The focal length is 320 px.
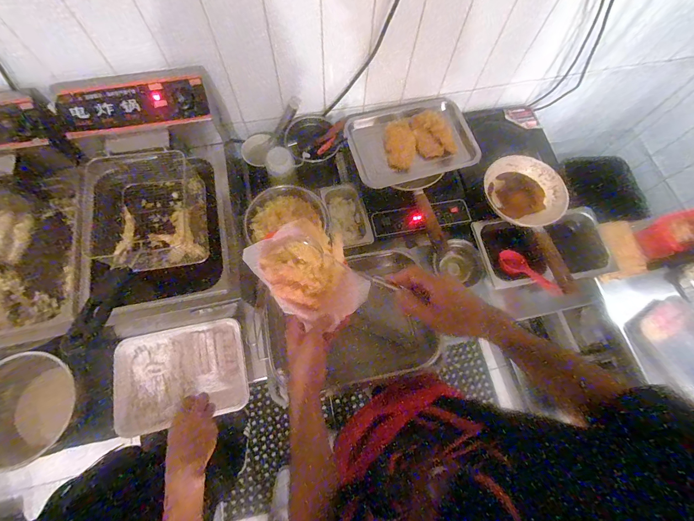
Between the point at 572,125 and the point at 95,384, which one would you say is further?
the point at 572,125

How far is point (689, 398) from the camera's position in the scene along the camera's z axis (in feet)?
2.406

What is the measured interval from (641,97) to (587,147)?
9.61 inches

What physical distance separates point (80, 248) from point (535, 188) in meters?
1.040

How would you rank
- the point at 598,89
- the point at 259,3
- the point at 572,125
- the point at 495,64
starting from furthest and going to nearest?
the point at 572,125
the point at 598,89
the point at 495,64
the point at 259,3

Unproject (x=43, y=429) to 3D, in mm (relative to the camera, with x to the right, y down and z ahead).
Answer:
(-631, 351, 658)

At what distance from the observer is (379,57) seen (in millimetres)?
704

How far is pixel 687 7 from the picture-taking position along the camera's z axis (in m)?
0.780

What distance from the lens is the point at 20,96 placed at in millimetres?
589

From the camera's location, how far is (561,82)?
2.899ft

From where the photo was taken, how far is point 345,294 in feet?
1.880

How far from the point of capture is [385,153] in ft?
2.594

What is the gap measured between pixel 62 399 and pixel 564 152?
1933mm

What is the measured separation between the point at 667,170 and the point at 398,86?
1.193m

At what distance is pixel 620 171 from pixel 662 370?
0.908 m

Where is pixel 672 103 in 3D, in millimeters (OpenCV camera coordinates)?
(1124, -542, 1093)

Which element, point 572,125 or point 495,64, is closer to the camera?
point 495,64

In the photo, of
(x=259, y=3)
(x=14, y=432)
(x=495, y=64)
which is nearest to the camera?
(x=259, y=3)

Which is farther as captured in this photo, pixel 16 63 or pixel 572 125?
pixel 572 125

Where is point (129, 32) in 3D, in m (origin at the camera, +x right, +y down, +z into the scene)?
(-0.383, -0.401, 0.557)

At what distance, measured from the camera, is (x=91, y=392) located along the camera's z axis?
0.628 metres

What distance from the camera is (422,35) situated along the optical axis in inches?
26.84

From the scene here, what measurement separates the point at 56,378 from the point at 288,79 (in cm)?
82.8
